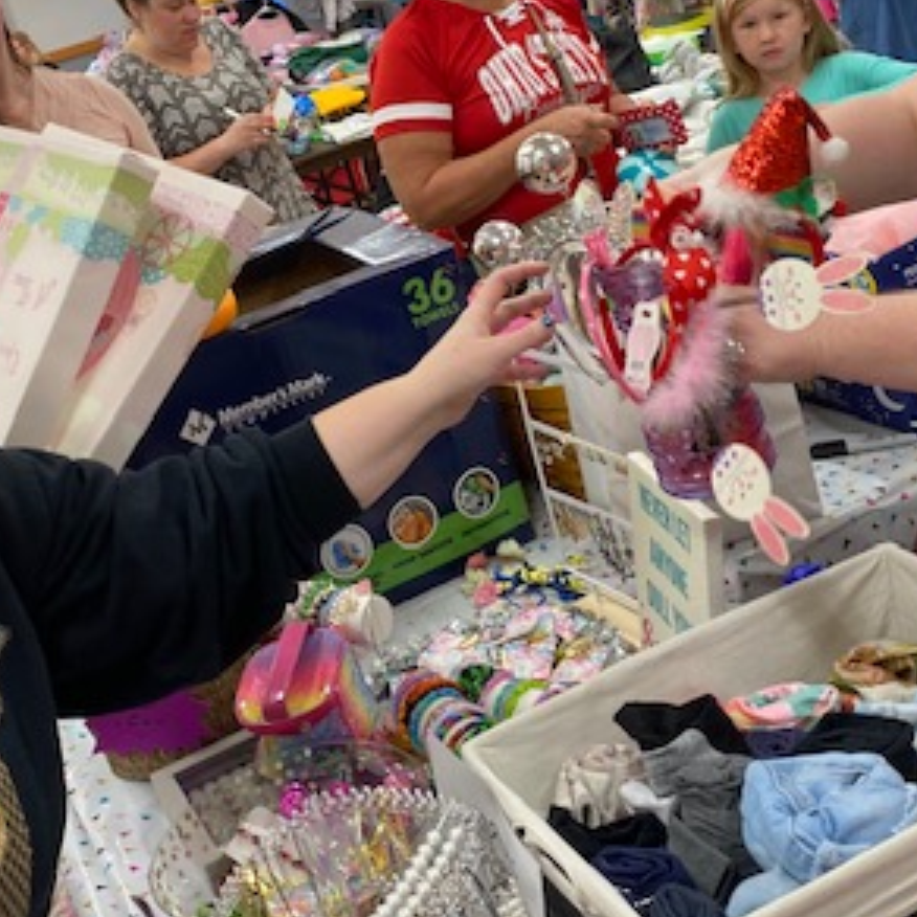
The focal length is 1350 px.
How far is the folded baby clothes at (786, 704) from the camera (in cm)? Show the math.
Edge pixels: (724, 710), (848, 698)
Real size ~ 11.6 cm
Size in the image = sqrt((848 - 724)**2 + (710 - 698)**2) = 125 px
Depth = focal length * real size / size in the image = 1350 * 11.6 / 125 = 125.3 cm
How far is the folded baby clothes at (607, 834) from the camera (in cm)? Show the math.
Edge pixels: (548, 824), (666, 831)
Real size ~ 9.7 cm
Size in the image = sqrt((666 - 548)**2 + (831 - 824)**2) = 118 px
Depth = focal length * real size / size in the image = 1350 * 9.7 / 118 = 111.0 cm
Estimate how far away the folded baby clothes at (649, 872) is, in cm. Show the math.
Edge pixels: (602, 874), (690, 875)
Real size ~ 6.9 cm
Size in the image = sqrt((690 - 602)**2 + (875 - 874)**2) = 88 px
Depth = focal length * real size / size in the image = 1350 * 6.9 / 88 = 105.9 cm
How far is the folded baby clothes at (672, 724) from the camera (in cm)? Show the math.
Edge pixels: (615, 722), (741, 729)
Real size ~ 11.3 cm
Size in the image = sqrt((741 - 615)**2 + (729 - 722)**2) = 126 px
Depth = focal length * real size / size in the image = 1350 * 11.3 / 126 = 121.1 cm
